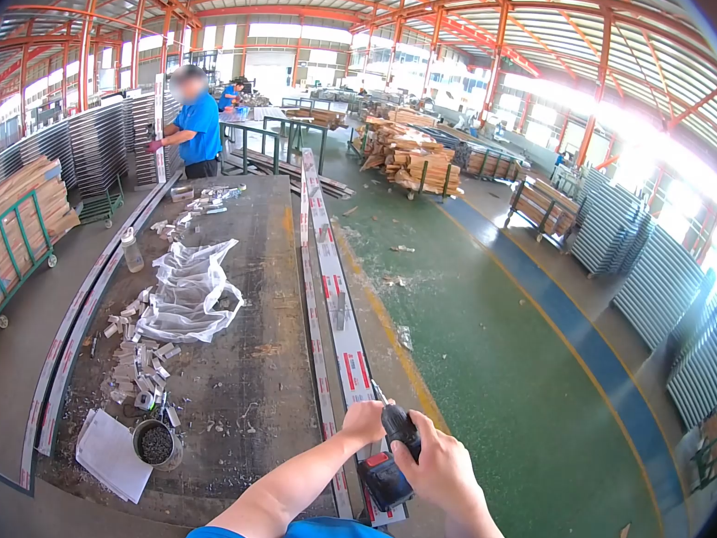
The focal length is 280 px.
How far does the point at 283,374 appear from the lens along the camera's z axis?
0.915 metres

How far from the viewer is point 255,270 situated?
52.79 inches

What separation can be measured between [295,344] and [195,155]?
2183mm

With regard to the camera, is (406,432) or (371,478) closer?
(406,432)

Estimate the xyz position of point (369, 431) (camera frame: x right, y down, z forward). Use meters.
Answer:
(0.025, 0.325, 0.502)

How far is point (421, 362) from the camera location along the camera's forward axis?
210.6 cm

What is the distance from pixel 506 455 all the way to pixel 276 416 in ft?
5.967

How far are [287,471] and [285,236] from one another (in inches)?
55.76

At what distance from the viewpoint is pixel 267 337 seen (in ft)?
3.408

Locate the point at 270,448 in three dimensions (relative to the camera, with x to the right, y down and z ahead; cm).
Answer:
(-26.0, 53.9, 69.6)

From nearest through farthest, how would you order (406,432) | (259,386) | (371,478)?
(406,432), (371,478), (259,386)

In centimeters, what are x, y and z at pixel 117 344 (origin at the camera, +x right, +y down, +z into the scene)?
(-99.2, 30.3, 81.8)

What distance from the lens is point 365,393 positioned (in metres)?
0.617

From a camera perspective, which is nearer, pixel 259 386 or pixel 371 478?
pixel 371 478

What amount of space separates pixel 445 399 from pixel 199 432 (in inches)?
66.78

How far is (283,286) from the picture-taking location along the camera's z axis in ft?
4.184

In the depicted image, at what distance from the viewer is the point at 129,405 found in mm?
646

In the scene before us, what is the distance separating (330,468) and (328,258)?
75.1 cm

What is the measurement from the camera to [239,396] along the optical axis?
32.15 inches

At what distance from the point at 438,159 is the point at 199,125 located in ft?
13.830

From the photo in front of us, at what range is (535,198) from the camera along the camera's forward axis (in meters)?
5.672

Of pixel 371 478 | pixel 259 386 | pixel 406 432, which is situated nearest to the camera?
pixel 406 432
